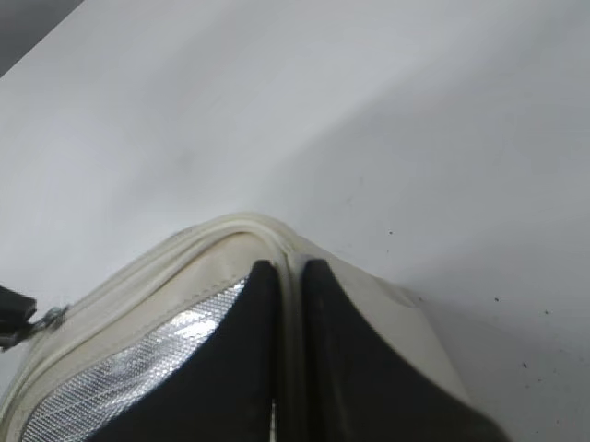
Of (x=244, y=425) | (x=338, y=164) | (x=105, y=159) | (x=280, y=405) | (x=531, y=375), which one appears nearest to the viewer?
(x=244, y=425)

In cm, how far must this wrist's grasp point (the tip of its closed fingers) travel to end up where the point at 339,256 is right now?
12.3

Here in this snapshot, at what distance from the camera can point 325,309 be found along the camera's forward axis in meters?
0.09

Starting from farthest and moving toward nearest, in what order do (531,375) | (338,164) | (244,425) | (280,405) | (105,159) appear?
1. (105,159)
2. (338,164)
3. (531,375)
4. (280,405)
5. (244,425)

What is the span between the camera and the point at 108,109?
1.222 feet

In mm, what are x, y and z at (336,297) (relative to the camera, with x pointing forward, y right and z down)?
(96, 8, 20)

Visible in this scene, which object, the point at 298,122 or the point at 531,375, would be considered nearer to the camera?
the point at 531,375

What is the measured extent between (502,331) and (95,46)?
396 millimetres

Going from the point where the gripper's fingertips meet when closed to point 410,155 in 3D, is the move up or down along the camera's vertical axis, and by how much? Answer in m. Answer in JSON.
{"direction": "up", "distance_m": 0.052}

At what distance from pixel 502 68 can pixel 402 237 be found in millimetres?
101

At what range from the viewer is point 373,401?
0.06 meters

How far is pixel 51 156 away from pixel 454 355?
13.85 inches

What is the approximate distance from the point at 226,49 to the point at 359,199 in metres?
0.16

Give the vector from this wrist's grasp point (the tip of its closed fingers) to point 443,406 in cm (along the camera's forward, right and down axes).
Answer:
(-6.0, 2.1, 0.2)

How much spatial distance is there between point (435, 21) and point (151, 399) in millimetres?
256

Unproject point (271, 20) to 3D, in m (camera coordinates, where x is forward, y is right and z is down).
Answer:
(0.320, -0.018, -0.130)

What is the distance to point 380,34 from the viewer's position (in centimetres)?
27.4

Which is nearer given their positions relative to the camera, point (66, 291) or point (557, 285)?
point (557, 285)

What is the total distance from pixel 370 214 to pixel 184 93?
17.9 centimetres

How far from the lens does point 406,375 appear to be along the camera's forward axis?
7.0cm

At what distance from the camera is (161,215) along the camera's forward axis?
309 mm

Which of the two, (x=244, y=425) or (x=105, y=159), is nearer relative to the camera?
(x=244, y=425)

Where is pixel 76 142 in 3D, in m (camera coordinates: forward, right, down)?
(0.377, -0.182, -0.051)

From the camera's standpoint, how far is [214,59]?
1.096 feet

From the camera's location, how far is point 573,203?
0.654 feet

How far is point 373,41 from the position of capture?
27.5 cm

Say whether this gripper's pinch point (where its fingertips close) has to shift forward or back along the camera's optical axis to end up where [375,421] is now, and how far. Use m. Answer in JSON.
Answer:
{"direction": "back", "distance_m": 0.063}
